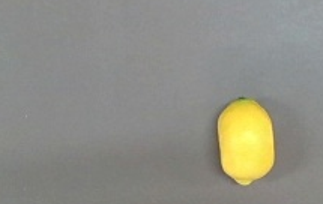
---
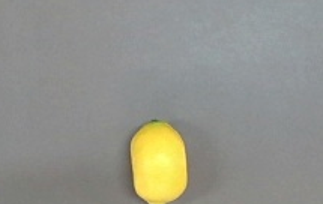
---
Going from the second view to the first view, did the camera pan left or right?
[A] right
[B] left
B
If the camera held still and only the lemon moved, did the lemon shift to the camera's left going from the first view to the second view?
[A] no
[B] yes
B
